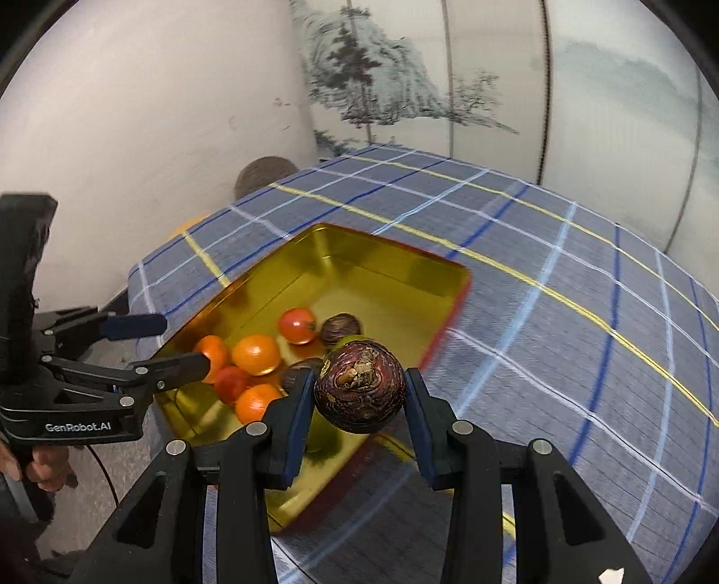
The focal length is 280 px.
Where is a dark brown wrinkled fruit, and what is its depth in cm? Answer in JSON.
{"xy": [360, 388], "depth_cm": 10.0}
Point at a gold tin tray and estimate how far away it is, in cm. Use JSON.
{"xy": [405, 293], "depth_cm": 26.6}
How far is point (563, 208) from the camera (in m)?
0.371
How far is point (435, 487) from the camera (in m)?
0.063
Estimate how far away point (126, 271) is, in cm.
124.8
